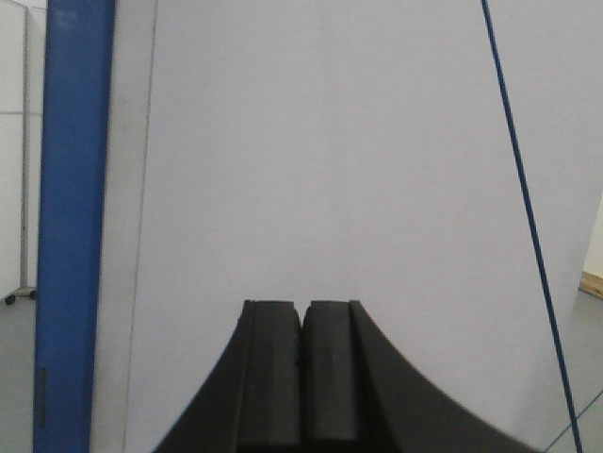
1. Which is nearer to the camera, would you say: pixel (302, 360) or pixel (380, 17)?
pixel (302, 360)
2. Looking at this photo, is pixel (415, 436) or pixel (290, 89) farther from where the picture was taken?
pixel (290, 89)
3. Let me know the depth of pixel (239, 205).
approximately 48.1 cm
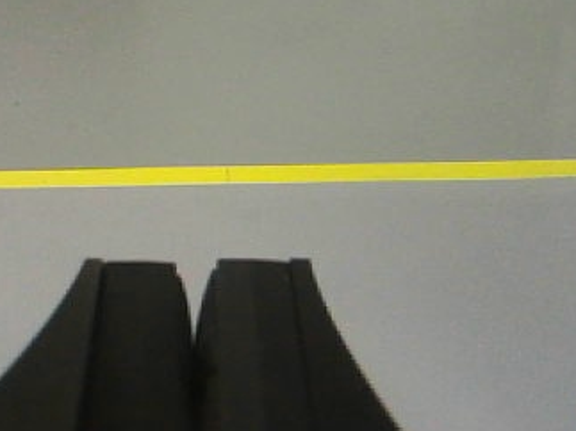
4. Which is nearer to the camera, would you say: pixel (4, 116) or pixel (29, 300)?
pixel (29, 300)
5. Looking at this photo, is pixel (264, 9) or pixel (57, 349) farther from where the picture was taken?
pixel (264, 9)
6. Let me know the depth of pixel (27, 280).
approximately 138.0 cm
